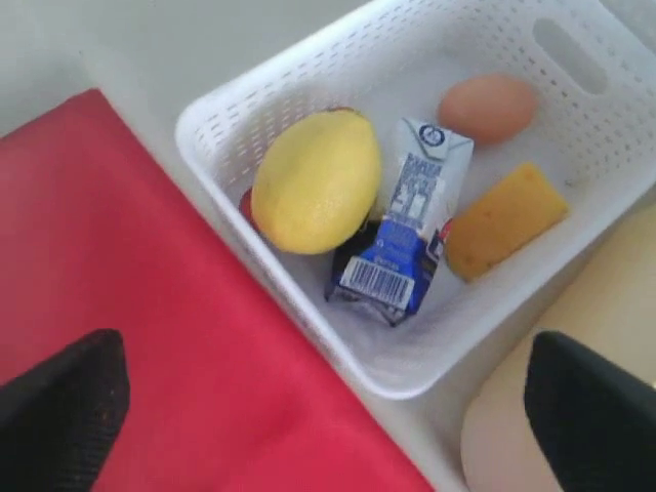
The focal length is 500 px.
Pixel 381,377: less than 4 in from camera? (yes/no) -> no
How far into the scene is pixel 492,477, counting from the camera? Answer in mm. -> 237 mm
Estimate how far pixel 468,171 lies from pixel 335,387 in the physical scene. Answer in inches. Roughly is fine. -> 6 in
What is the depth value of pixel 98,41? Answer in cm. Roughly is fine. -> 31 cm
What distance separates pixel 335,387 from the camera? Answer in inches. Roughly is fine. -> 10 in
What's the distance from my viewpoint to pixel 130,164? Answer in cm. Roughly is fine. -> 27 cm
